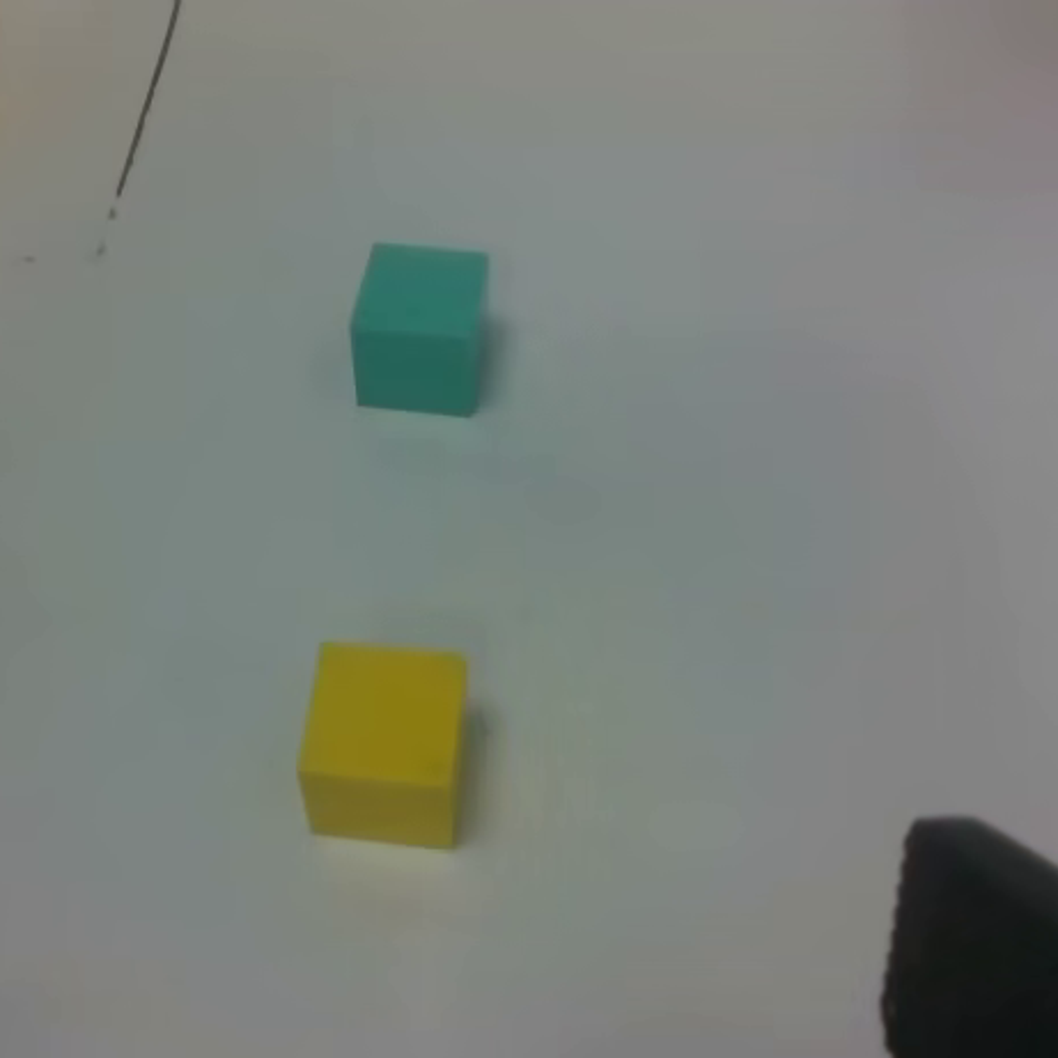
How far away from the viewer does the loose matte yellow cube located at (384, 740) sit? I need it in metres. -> It's 0.320 metres away.
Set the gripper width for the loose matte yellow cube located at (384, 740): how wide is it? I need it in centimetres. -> Roughly 3.7 centimetres.
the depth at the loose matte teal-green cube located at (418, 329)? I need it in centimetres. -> That's 40.5 centimetres.
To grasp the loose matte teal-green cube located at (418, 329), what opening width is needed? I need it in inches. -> Somewhere near 1.5 inches.
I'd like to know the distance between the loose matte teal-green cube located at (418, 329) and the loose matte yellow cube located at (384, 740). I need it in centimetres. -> My estimate is 13.9 centimetres.
